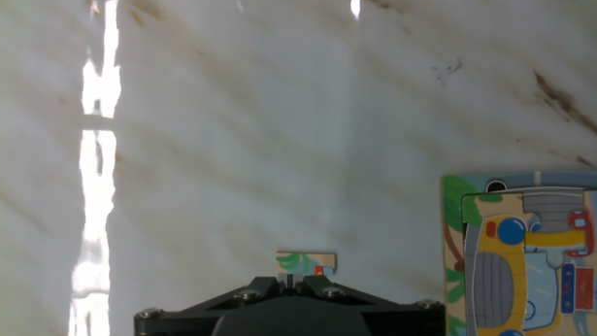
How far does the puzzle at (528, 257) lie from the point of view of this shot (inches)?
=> 11.6 in
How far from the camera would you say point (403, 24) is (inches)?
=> 11.7 in
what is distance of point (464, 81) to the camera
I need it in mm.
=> 298 mm
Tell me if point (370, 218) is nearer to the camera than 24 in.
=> yes
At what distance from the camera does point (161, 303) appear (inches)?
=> 12.2 in
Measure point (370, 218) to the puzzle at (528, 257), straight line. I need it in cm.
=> 10.7 cm
